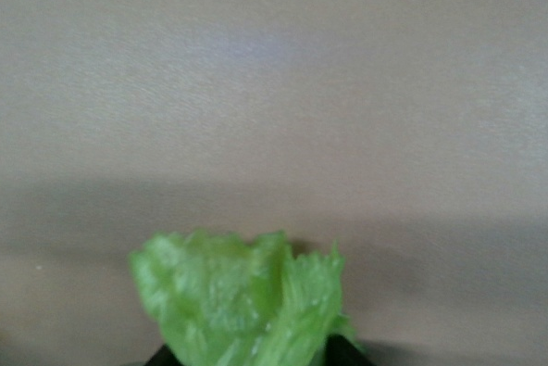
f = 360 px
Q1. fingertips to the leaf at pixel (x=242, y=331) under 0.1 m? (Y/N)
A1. Y

